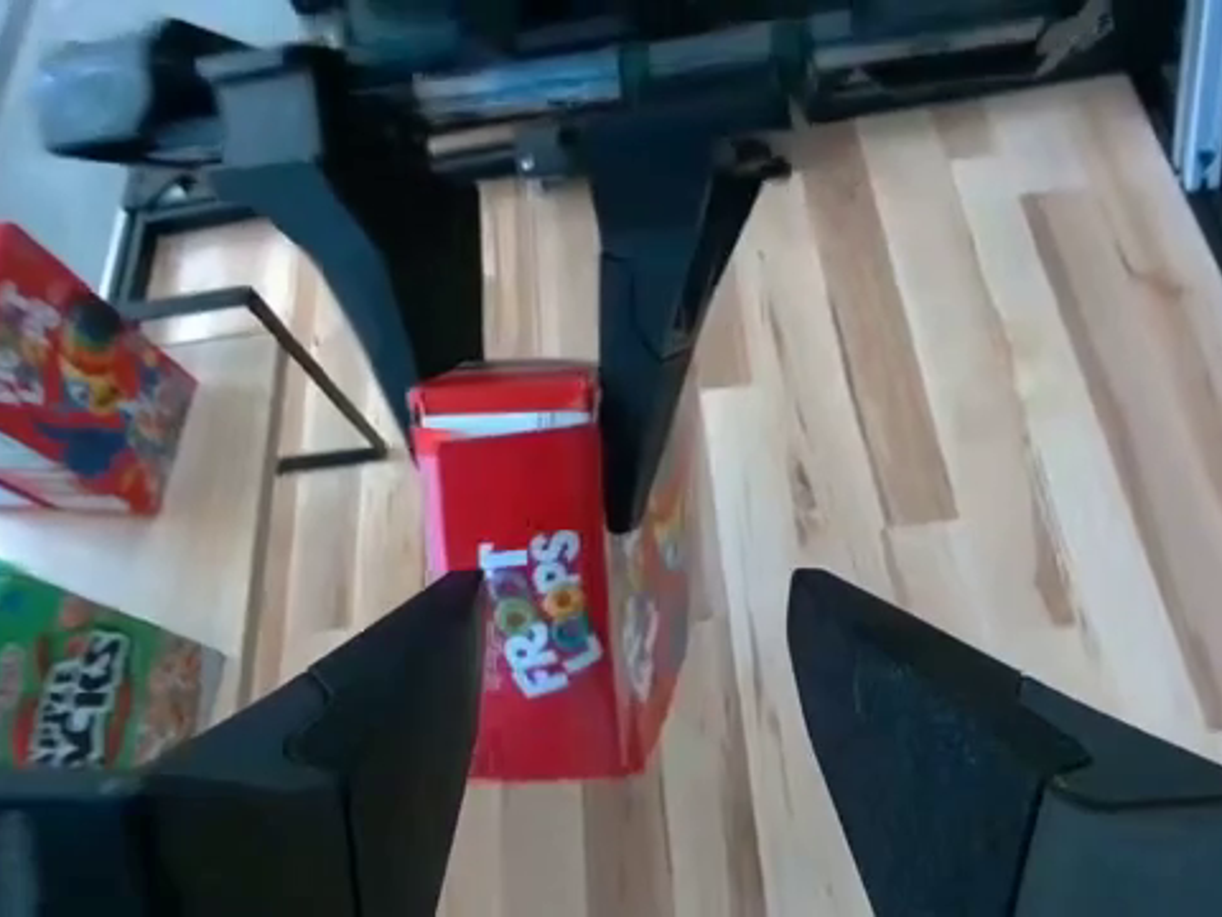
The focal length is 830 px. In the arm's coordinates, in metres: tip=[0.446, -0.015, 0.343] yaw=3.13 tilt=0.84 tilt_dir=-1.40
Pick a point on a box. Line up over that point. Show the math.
Box: pixel (543, 599)
Where the gripper would land: (736, 814)
Gap right in the image ≈ -0.021 m
Gap up in the image ≈ 0.012 m
Image right, in the arm's axes = (cos(yaw), sin(yaw)) = (cos(3.13), sin(3.13)) = (-1.000, 0.012)
Image up, in the arm's axes = (-sin(yaw), cos(yaw)) = (-0.012, -1.000)
Move = gap right × image right + gap up × image up = -0.021 × (-1.000, 0.012) + 0.012 × (-0.012, -1.000) = (0.021, -0.012) m
New position = tip + move = (0.446, -0.015) + (0.021, -0.012) = (0.467, -0.027) m
Length of the move = √(0.021² + (-0.012)²) = 0.024 m
Lined up already (within 0.02 m)? 0.024 ≥ 0.02, so no
